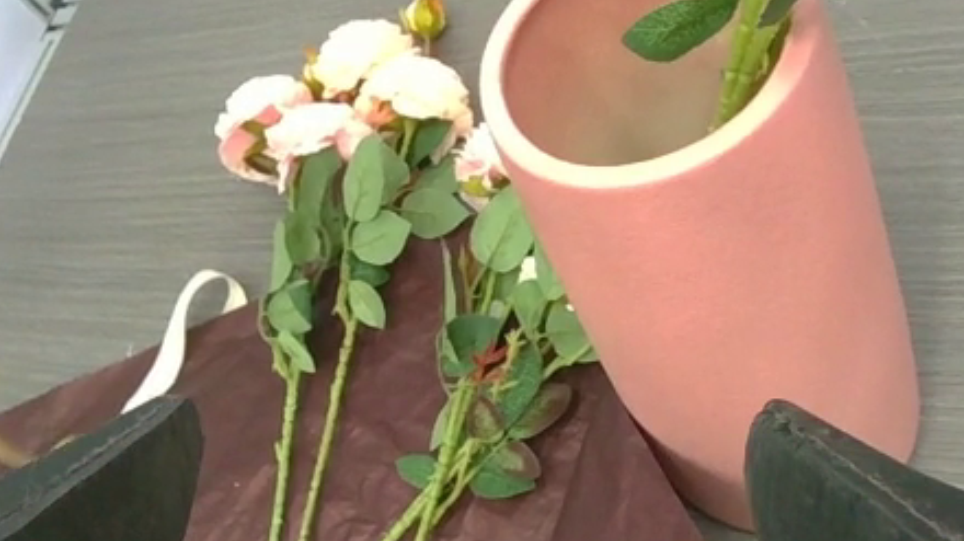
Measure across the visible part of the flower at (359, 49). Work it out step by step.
True span ≈ 6.6 cm
Endpoints: (313, 79), (397, 26)
Span in the image = √((397 - 313)² + (79 - 26)²) = 99 px
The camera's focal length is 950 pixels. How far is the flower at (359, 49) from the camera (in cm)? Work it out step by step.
Distance from the camera = focal length × true span / span in the image = 950 × 6.6 / 99 = 63.3 cm
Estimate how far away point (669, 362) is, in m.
0.292
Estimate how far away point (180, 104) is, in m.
0.760
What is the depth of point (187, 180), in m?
0.713
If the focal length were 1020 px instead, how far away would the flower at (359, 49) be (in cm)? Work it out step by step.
Distance from the camera = focal length × true span / span in the image = 1020 × 6.6 / 99 = 68.0 cm
